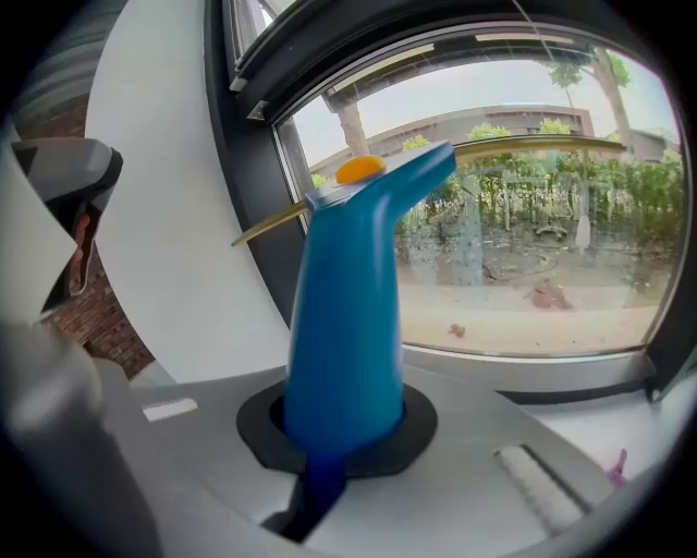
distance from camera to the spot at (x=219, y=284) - 262 mm
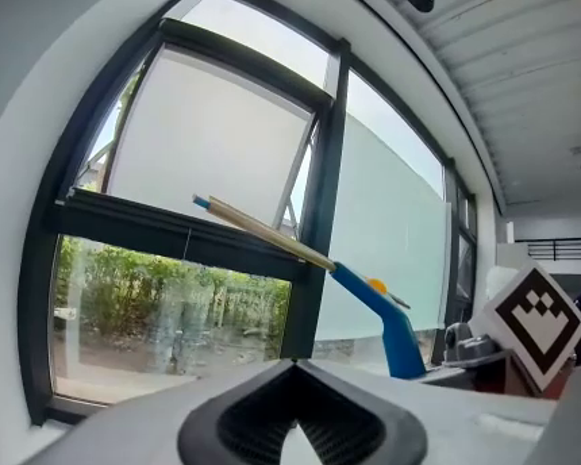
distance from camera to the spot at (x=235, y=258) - 656 mm
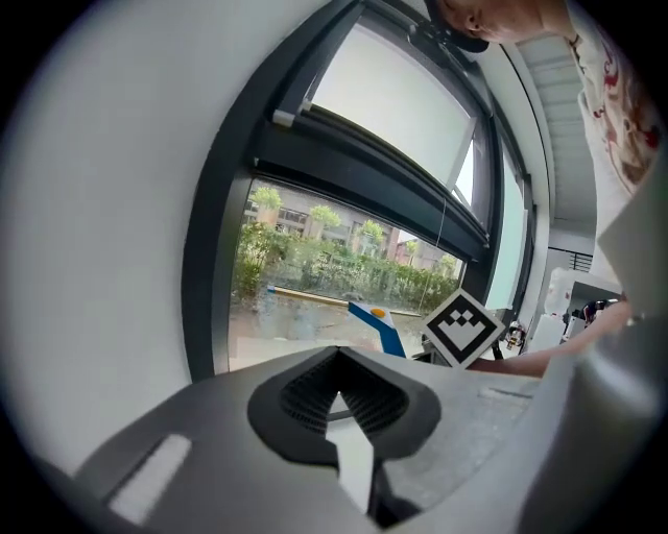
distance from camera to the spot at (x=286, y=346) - 379 mm
